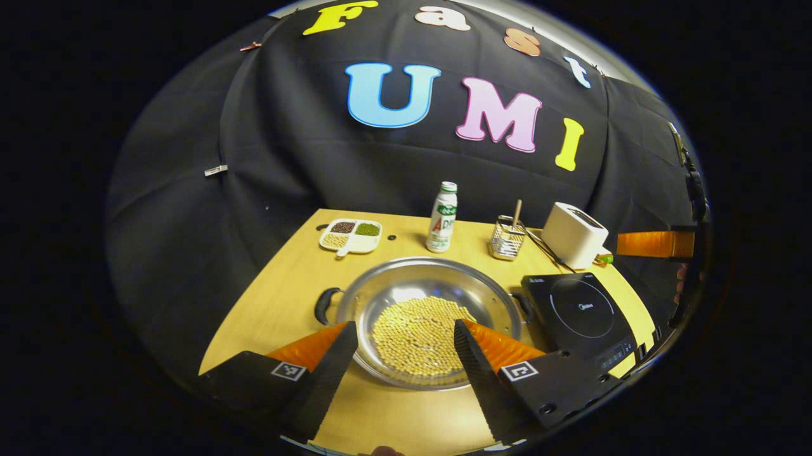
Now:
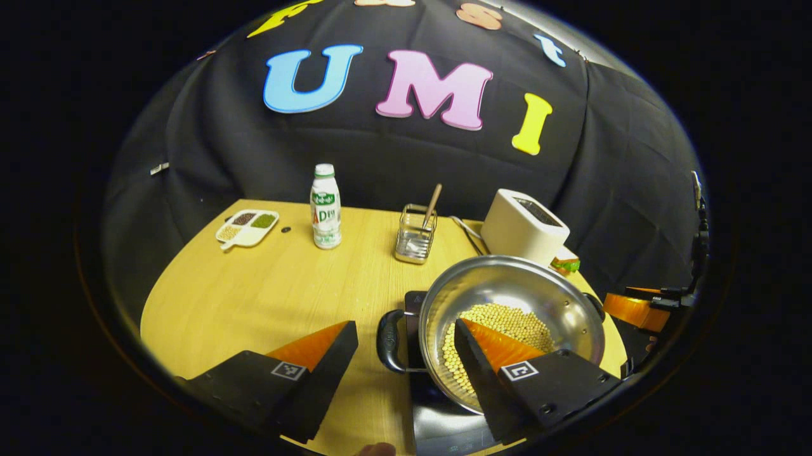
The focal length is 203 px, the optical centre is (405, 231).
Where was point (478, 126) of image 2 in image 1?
[532, 149]
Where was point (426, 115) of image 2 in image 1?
[495, 139]
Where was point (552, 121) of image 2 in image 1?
[584, 140]
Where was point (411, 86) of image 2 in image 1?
[483, 113]
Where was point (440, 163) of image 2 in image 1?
[504, 180]
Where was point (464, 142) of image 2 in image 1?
[521, 162]
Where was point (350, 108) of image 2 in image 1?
[430, 127]
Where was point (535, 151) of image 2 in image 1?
[572, 167]
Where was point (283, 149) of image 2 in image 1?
[370, 162]
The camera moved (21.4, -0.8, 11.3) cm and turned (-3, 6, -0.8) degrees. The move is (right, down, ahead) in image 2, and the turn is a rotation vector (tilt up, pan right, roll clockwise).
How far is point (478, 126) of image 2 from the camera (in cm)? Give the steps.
Match in image 1: (532, 149)
Lens distortion: too large to triangulate
Estimated depth ≈ 58.4 cm
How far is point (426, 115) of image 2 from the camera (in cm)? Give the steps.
Match in image 1: (495, 139)
Lens distortion: too large to triangulate
Estimated depth ≈ 55.4 cm
